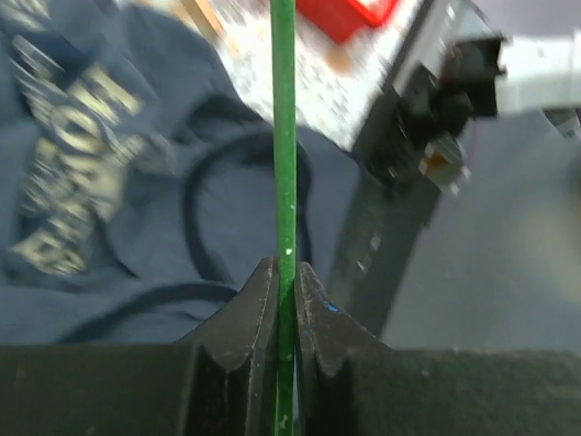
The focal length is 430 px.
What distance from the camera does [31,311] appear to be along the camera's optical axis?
0.299 m

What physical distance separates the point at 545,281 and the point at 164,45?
61.1 centimetres

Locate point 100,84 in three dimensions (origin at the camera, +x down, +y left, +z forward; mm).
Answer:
(-97, 137, 308)

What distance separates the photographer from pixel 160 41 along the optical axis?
1.219 ft

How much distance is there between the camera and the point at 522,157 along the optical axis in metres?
0.680

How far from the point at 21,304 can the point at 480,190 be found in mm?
570

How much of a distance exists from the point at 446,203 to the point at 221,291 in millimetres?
342

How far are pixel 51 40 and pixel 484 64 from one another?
0.397 meters

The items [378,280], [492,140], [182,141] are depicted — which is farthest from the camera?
[492,140]

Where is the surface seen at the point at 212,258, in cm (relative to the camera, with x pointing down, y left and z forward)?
(3.8, 7.4, 40.8)

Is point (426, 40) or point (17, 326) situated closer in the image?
point (17, 326)

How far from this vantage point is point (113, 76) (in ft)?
1.015

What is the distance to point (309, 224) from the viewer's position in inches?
18.16

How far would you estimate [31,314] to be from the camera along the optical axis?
29.9cm

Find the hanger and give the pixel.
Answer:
(282, 114)

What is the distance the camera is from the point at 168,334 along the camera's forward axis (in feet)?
1.240

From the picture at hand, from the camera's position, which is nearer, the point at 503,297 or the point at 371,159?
the point at 371,159

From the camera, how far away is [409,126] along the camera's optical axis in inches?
21.84
